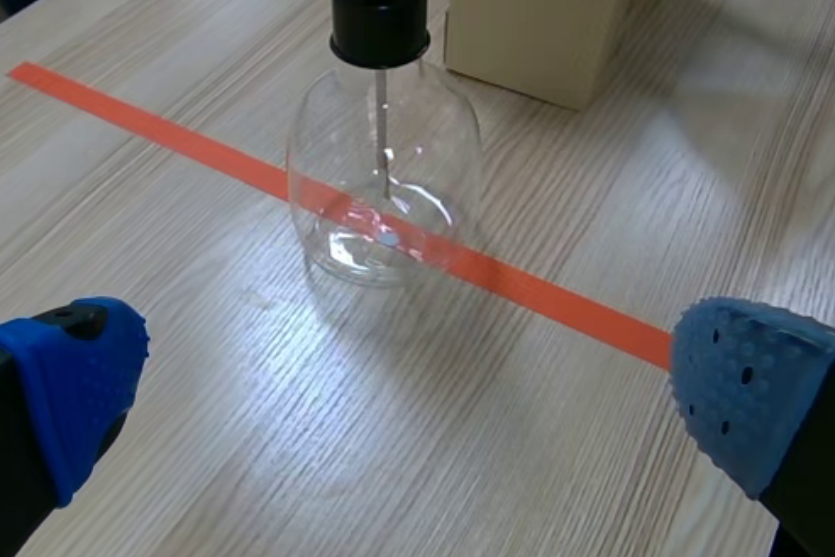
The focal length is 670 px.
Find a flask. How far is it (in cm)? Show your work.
Pixel: (383, 143)
Opposite edges: (302, 100), (466, 100)
Apparent size = 466 − 302 = 164 px
Actual size ≈ 7.2 cm
Distance = focal length × actual size / apparent size = 670 × 7.2 / 164 = 29.4 cm
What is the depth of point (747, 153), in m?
0.38
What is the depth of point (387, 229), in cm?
30.0
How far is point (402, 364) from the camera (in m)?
0.31
